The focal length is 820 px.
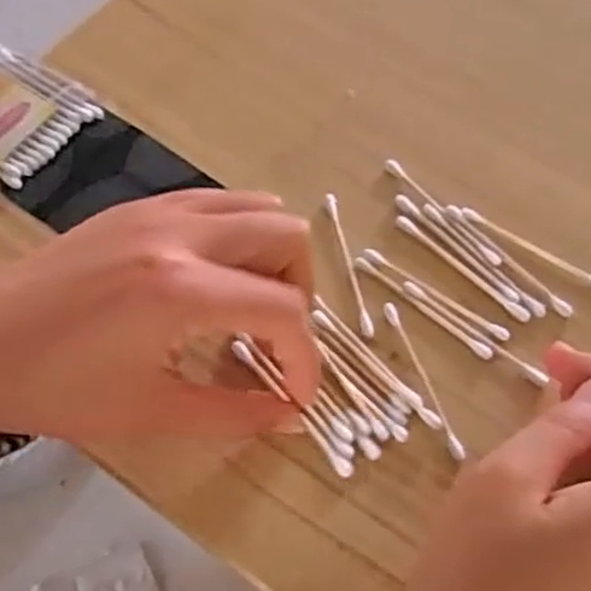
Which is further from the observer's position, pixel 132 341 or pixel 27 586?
pixel 27 586

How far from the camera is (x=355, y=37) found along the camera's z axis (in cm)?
42.0

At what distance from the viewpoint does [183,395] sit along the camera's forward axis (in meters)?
0.28

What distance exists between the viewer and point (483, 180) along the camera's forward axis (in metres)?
0.36

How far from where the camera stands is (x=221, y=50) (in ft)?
1.40

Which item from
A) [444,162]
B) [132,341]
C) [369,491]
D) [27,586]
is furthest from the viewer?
[27,586]

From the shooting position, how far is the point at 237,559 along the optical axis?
0.30m

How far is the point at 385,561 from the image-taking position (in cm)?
28.5

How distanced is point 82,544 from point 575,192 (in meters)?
0.69

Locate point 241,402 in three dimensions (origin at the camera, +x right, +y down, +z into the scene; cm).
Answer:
(-1.9, 3.8, 29.6)

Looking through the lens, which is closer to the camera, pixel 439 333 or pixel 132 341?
pixel 132 341

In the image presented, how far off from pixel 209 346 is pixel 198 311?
0.08 metres

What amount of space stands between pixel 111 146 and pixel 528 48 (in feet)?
0.68

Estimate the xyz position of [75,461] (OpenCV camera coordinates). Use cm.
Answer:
(-23.2, 17.8, 90.6)

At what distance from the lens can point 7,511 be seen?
89.8 cm

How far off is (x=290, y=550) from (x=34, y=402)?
0.332 ft

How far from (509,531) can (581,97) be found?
0.24m

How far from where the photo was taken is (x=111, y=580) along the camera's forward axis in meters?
0.84

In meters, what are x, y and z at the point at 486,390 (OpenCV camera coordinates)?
(0.075, 0.037, 0.313)

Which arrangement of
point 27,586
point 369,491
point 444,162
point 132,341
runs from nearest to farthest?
1. point 132,341
2. point 369,491
3. point 444,162
4. point 27,586

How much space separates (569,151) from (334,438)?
0.17 metres

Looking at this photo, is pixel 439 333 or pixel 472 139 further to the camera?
pixel 472 139

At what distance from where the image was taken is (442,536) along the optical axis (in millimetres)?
239
